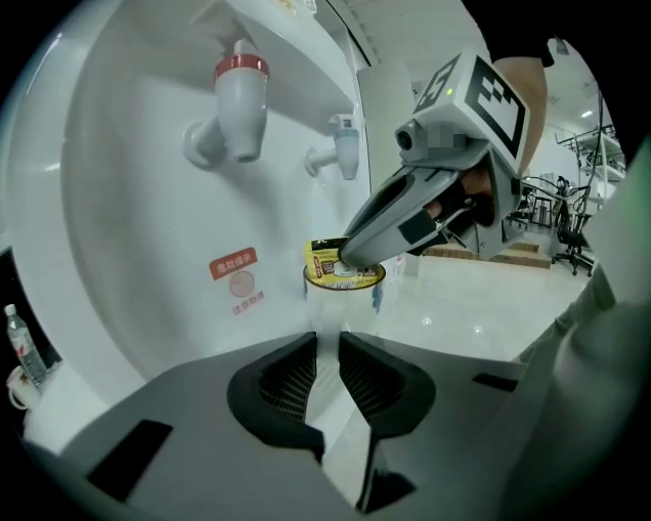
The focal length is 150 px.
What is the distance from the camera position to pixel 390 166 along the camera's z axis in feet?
3.826

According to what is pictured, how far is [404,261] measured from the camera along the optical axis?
1.323m

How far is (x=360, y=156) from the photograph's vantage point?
1.253 meters

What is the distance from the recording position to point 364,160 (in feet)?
4.104

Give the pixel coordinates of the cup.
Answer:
[329,310]

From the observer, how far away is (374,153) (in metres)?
1.194

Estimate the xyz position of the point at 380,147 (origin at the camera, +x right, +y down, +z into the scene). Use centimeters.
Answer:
(48.6, -100.3, 114.9)

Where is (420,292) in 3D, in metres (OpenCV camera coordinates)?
(0.801, 0.271, 1.177)

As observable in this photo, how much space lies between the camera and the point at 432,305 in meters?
1.018

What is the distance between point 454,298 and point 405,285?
1.465 feet

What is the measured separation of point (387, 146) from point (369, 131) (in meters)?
0.236

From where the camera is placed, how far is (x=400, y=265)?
1260 mm

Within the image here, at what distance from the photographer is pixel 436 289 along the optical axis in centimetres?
120.0
